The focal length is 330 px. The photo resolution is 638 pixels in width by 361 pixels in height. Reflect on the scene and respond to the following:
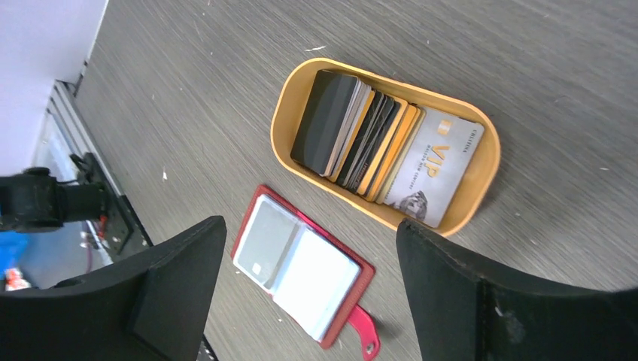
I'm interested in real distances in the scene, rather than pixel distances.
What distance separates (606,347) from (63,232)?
2.793 ft

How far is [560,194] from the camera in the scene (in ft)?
0.73

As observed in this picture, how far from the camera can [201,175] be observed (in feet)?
1.41

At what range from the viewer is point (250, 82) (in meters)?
0.38

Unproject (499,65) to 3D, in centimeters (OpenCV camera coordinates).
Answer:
(13.7, -8.8, 23.9)

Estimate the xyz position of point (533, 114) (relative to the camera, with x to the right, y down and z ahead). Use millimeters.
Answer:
(155, -50, 229)

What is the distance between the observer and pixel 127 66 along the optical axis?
20.67 inches

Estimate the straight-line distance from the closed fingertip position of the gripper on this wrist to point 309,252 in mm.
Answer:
184

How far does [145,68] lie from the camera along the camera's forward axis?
496 millimetres

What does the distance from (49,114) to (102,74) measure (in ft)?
0.80

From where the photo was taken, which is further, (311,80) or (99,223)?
(99,223)

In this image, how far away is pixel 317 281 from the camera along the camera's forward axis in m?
0.32

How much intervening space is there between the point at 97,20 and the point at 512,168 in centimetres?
71.3

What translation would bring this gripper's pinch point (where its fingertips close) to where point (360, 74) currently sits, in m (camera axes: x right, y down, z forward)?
(0.040, -0.108, 0.117)

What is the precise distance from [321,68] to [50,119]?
0.71 metres

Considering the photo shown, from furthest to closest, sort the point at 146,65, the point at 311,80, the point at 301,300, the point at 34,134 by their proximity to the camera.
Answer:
1. the point at 34,134
2. the point at 146,65
3. the point at 301,300
4. the point at 311,80

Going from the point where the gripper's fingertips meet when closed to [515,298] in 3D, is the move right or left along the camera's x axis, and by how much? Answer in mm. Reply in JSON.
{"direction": "right", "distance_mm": 41}

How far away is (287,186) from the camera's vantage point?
0.35 m

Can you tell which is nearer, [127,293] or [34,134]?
[127,293]

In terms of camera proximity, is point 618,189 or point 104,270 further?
point 618,189

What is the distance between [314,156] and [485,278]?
0.22 metres

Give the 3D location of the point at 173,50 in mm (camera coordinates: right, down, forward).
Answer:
(-200, -190, 457)

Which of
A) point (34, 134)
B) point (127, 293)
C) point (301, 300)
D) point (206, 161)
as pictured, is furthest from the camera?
point (34, 134)

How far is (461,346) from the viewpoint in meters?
0.09

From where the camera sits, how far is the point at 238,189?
39.3 cm

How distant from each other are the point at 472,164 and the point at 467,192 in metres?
0.02

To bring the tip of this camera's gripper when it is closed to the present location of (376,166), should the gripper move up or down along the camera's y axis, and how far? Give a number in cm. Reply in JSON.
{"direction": "up", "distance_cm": 3.3}
